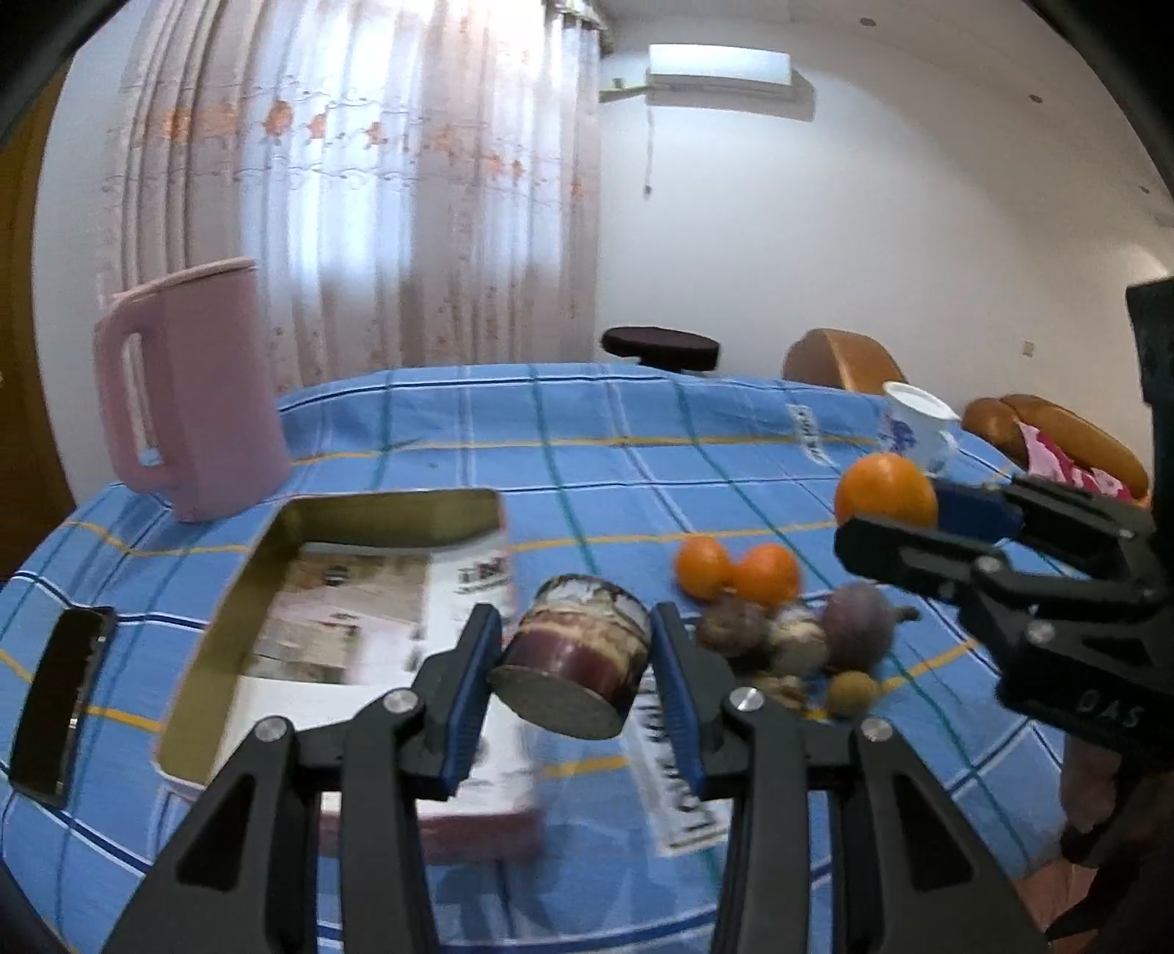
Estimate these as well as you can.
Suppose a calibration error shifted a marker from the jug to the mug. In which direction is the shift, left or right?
right

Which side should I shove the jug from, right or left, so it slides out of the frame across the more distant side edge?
left

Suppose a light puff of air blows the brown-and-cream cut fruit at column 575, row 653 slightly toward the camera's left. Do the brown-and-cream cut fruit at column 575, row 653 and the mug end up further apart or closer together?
further apart

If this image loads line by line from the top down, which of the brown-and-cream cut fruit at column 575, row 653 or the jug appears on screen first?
the jug

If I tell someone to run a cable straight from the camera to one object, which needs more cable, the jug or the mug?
the mug

